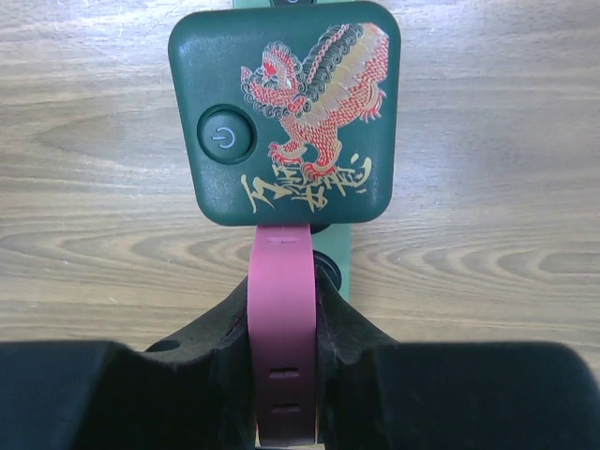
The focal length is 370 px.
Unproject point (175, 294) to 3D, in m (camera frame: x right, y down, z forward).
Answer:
(-0.081, 0.043, 0.236)

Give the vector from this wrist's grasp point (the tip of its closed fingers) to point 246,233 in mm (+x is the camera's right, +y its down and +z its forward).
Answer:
(-27, -16, 64)

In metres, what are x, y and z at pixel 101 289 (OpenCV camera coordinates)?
(-0.130, 0.040, 0.239)

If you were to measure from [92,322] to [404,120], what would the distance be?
0.238 metres

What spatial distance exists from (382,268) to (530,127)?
10.4cm

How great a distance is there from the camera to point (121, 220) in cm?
21.4

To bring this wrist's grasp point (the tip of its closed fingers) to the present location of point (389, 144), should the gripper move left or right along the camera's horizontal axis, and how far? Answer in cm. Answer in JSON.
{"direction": "right", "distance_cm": 2.8}

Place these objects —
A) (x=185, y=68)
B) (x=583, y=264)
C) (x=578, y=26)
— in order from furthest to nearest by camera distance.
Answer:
(x=583, y=264), (x=578, y=26), (x=185, y=68)

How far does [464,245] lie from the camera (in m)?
0.207

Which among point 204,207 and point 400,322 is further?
point 400,322

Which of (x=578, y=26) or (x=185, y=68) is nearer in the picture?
(x=185, y=68)

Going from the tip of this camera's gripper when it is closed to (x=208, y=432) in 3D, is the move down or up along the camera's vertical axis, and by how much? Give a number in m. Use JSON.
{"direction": "down", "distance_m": 0.017}

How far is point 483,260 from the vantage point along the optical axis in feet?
0.691

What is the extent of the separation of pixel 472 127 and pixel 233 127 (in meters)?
0.132

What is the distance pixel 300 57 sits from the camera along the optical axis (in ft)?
0.281

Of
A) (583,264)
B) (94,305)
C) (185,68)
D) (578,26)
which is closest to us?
(185,68)

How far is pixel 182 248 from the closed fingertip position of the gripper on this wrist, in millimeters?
97

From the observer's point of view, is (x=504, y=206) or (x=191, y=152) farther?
(x=504, y=206)

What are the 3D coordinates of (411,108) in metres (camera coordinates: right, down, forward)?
(0.052, -0.057, 0.176)

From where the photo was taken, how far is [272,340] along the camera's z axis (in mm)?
94

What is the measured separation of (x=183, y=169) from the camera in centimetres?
19.7

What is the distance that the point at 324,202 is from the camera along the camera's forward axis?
10.3 cm

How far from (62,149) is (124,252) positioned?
0.219 ft

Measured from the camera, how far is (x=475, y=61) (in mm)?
164

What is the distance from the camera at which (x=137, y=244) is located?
0.724ft

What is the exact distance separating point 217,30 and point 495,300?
214mm

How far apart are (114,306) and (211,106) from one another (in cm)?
20.0
